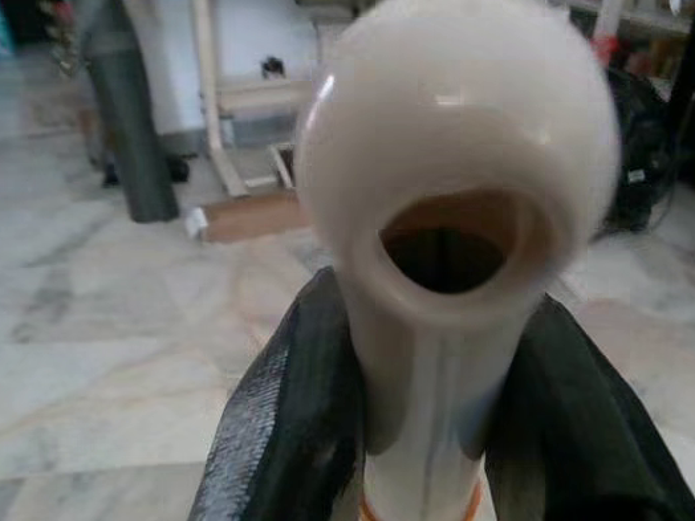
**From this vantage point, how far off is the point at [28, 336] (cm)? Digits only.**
110

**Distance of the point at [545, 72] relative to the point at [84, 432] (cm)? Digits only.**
102

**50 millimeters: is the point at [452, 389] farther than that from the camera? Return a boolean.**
true

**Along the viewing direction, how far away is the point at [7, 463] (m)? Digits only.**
0.90

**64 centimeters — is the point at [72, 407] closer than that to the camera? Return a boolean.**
false

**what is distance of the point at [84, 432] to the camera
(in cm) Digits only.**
93

